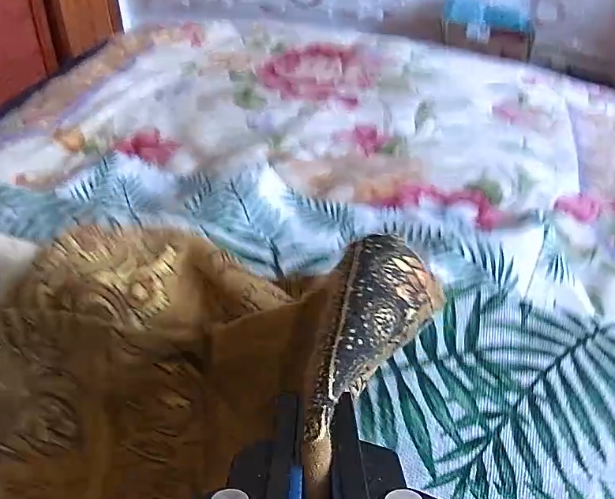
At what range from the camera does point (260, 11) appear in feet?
5.875

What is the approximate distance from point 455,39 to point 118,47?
100.0 centimetres

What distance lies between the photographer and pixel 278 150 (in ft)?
2.151

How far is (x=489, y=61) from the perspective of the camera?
99.1cm

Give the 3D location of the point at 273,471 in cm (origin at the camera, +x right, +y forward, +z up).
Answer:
(-0.6, 8.5, -4.0)

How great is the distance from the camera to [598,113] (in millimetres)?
807

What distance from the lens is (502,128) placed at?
2.412 ft

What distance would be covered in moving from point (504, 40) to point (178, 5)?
1.278m

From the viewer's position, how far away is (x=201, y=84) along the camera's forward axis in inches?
33.59

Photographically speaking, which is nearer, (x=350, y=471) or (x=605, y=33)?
(x=350, y=471)

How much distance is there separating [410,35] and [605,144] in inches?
45.01

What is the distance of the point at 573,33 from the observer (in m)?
1.459

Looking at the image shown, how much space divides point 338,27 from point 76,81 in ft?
3.710

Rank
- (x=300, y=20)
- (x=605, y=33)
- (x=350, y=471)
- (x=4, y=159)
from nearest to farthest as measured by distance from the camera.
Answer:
1. (x=350, y=471)
2. (x=4, y=159)
3. (x=605, y=33)
4. (x=300, y=20)

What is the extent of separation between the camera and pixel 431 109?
0.779 metres

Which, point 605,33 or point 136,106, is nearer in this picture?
point 136,106

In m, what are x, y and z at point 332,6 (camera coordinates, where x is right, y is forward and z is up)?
(0.088, 1.697, 0.893)

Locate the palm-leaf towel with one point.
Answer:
(538, 400)
